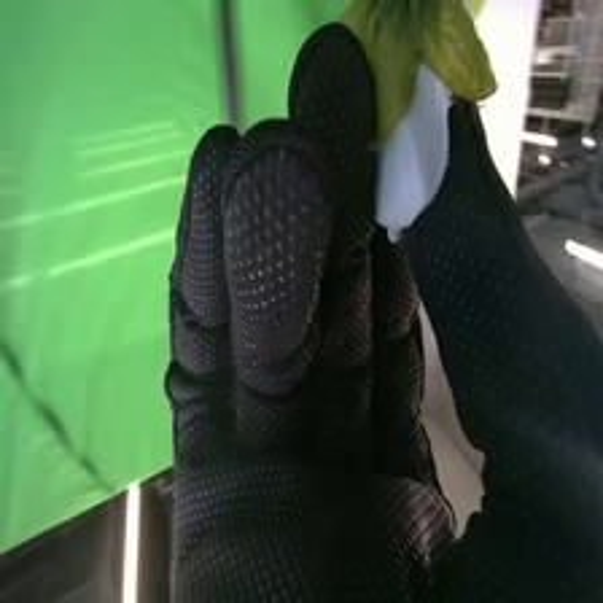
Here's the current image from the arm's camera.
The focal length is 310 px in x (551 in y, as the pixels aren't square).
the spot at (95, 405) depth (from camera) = 108.7 centimetres
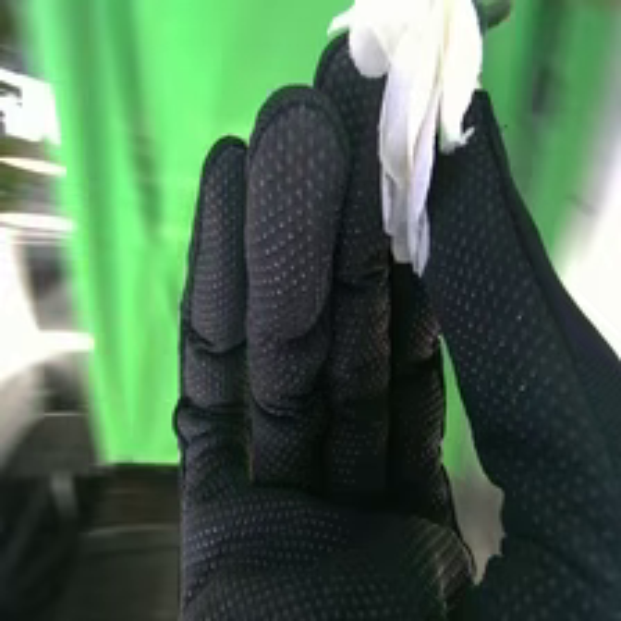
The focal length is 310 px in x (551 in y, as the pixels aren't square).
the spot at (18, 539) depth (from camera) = 209.3 centimetres
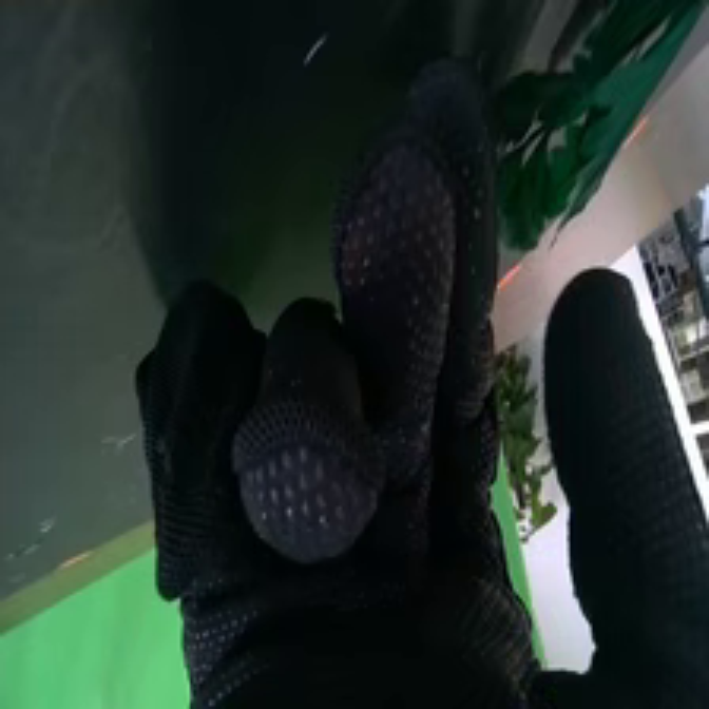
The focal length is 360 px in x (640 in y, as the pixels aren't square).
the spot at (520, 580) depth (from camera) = 128.6 centimetres
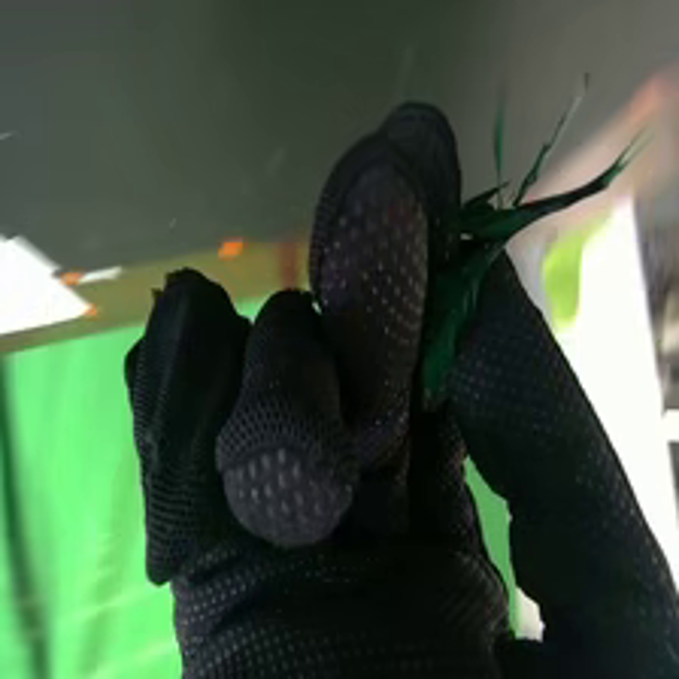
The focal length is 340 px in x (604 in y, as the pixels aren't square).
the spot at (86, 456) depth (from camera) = 104.9 centimetres
